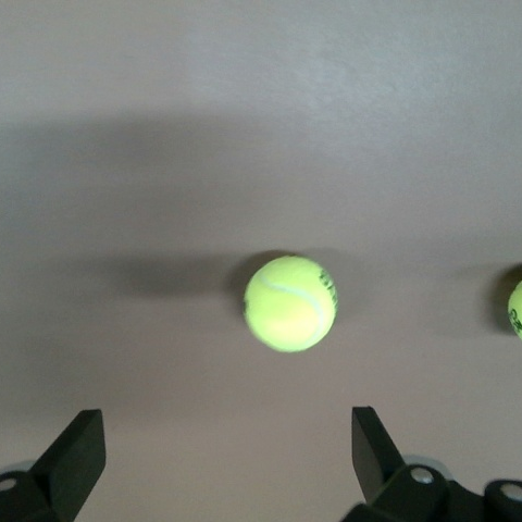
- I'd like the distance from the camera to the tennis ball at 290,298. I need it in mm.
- 278 mm
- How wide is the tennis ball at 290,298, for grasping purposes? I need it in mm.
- 63 mm
